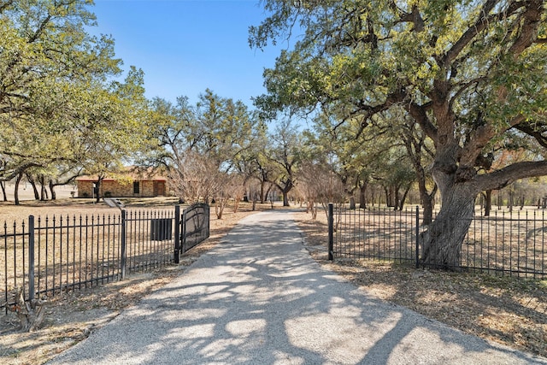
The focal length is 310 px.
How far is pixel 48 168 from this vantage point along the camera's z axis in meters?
24.2

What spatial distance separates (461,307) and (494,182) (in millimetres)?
3644

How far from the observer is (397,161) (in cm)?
2153

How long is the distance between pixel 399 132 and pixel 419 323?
1202 centimetres

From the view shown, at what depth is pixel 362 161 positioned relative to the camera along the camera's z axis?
17.2 m

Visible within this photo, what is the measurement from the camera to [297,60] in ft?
26.5

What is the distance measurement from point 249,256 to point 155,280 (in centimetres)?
301

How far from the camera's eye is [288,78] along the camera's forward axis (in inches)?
280

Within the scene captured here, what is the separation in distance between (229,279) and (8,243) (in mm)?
8678

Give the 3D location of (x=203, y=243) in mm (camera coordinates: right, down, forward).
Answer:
(-2472, 2154, 10859)

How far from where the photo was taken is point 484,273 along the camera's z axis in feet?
23.4

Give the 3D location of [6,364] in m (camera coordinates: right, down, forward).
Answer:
(-2.66, 1.81, 3.04)

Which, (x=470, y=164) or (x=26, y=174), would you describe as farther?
(x=26, y=174)

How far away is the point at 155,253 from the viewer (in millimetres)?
9133

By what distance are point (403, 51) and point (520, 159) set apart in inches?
467

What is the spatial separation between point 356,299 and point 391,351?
5.73ft

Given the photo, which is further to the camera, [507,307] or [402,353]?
[507,307]

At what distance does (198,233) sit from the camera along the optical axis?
1045cm

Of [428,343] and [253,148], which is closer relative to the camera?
[428,343]

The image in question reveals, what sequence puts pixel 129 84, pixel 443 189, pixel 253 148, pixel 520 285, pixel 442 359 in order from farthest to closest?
pixel 253 148
pixel 129 84
pixel 443 189
pixel 520 285
pixel 442 359

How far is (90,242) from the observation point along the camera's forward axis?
438 inches

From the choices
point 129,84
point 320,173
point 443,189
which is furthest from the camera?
point 320,173

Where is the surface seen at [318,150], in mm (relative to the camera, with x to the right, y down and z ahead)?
(2947, -2133, 20094)
